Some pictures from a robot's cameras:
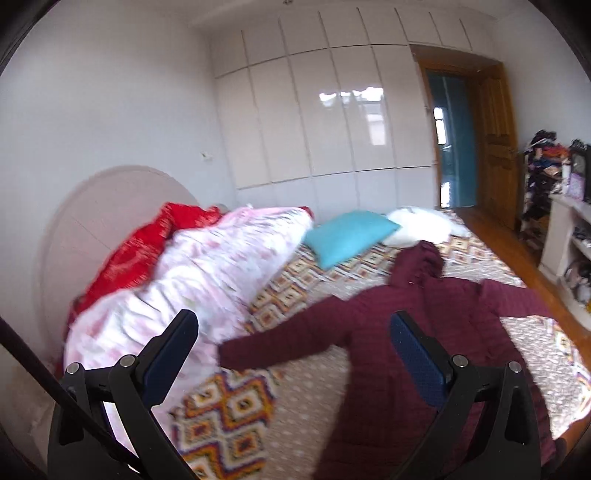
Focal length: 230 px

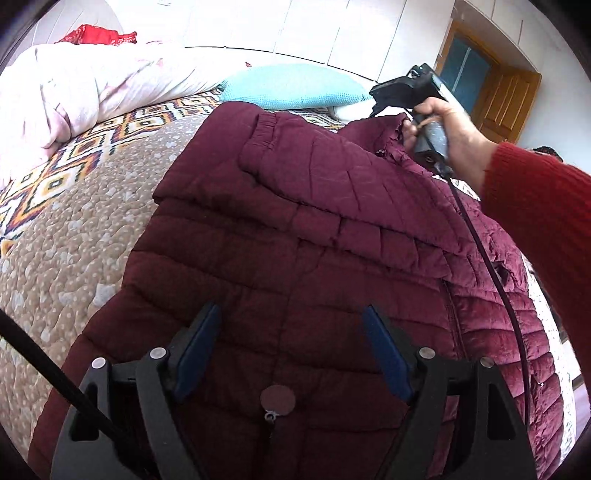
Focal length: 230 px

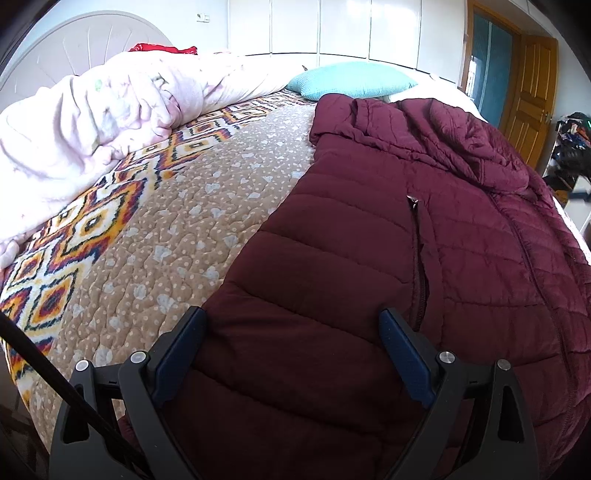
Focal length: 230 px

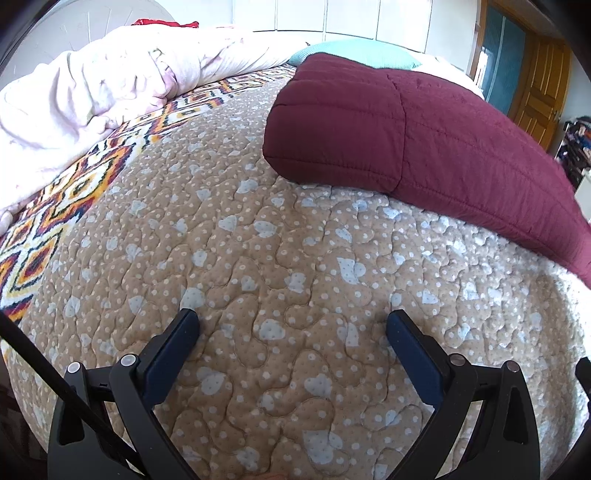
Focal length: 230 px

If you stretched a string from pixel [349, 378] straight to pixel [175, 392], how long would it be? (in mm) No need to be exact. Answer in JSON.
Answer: {"value_mm": 83}
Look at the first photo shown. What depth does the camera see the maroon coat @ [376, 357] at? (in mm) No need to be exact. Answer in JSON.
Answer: {"value_mm": 506}
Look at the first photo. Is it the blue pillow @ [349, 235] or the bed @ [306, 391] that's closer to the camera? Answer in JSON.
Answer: {"value": "bed"}
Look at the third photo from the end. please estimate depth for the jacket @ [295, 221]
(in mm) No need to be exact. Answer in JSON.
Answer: {"value_mm": 158}
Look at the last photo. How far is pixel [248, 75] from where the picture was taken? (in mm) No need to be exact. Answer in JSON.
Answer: {"value_mm": 598}
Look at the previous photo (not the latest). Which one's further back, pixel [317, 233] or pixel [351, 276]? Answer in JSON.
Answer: {"value": "pixel [317, 233]"}
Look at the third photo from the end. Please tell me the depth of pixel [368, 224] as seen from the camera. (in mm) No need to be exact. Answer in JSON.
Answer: {"value_mm": 173}
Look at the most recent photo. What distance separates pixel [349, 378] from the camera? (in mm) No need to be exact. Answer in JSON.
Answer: {"value_mm": 91}
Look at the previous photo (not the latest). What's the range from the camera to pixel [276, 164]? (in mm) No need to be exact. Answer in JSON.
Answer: {"value_mm": 269}
